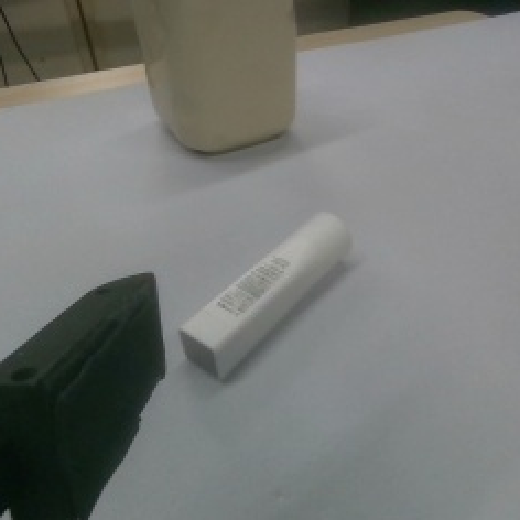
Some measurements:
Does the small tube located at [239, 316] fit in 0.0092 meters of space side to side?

nope

